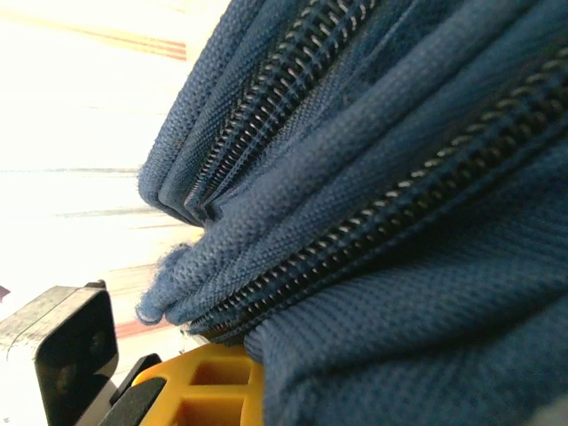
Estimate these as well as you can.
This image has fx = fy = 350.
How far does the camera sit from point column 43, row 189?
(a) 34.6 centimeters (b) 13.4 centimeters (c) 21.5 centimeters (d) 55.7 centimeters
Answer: (d) 55.7 centimeters
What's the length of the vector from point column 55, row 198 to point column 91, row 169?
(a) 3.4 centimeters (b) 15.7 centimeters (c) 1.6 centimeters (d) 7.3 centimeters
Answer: (d) 7.3 centimeters
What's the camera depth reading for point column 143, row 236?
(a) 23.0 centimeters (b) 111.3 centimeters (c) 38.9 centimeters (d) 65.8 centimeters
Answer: (d) 65.8 centimeters
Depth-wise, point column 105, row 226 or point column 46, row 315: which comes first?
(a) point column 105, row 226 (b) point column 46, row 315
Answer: (b) point column 46, row 315
